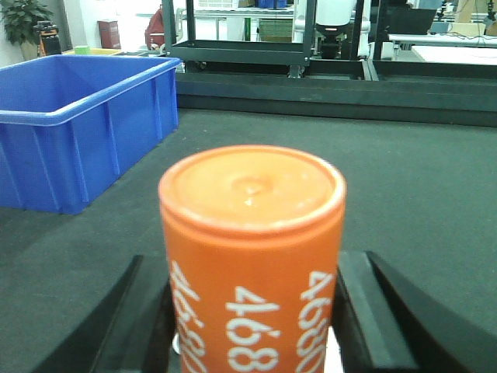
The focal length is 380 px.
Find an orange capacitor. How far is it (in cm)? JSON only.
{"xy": [252, 233], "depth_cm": 7.4}
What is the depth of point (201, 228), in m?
0.076
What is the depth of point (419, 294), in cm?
8.8
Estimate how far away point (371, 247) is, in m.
0.539
